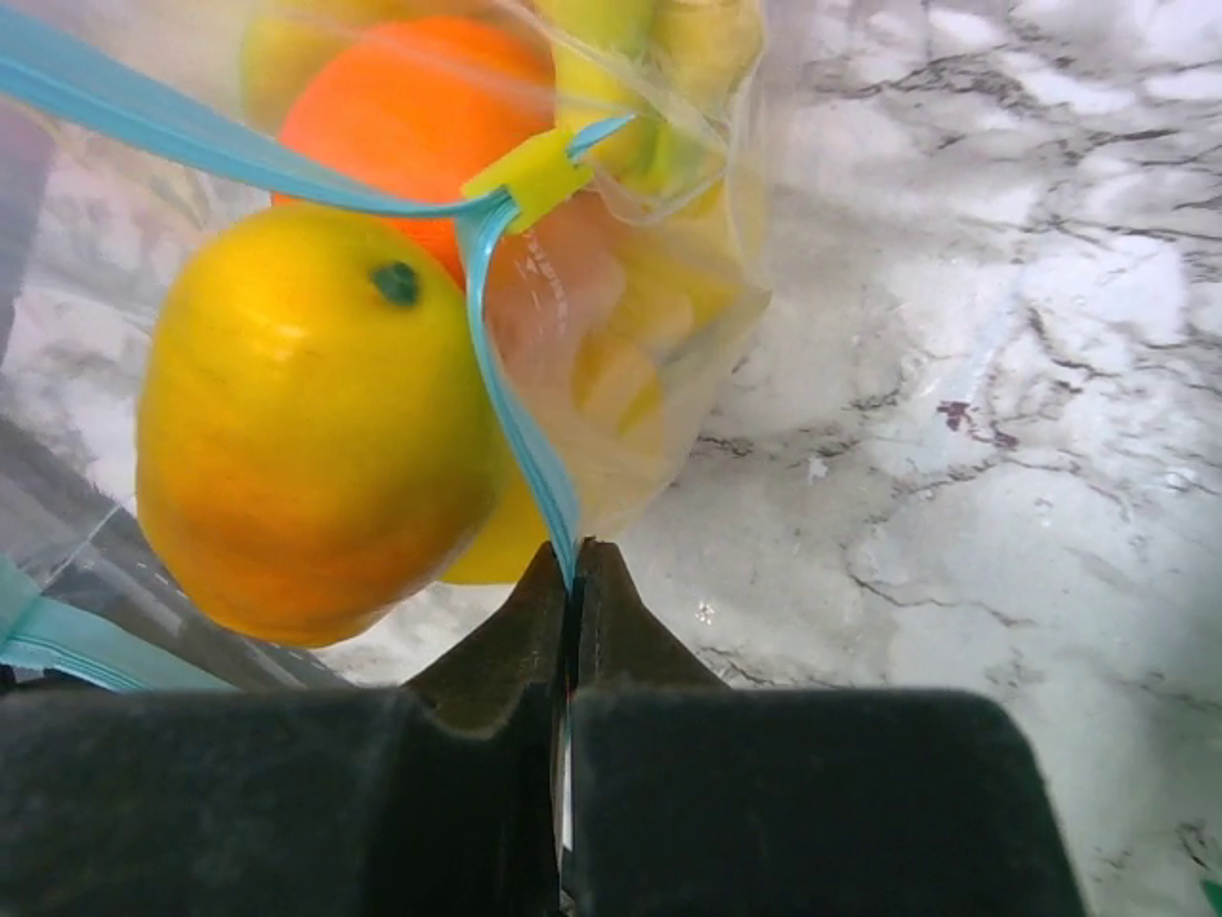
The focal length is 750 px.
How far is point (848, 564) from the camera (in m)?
0.247
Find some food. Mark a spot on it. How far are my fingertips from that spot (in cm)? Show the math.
Where the fingertips would meet: pixel (587, 562), depth ≈ 14.9 cm
Food: pixel (325, 463), depth ≈ 10.4 cm
Ahead = object depth − fingertip depth = 10.4 − 14.9 = -4.5 cm
Right of the fingertips ≈ -3.5 cm
Down from the fingertips ≈ -2.0 cm
Straight-line distance = √(ahead² + right² + down²) = √((-4.5)² + (-3.5)² + (-2.0)²) = 6.0 cm
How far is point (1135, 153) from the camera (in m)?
0.213
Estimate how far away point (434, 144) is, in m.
0.147
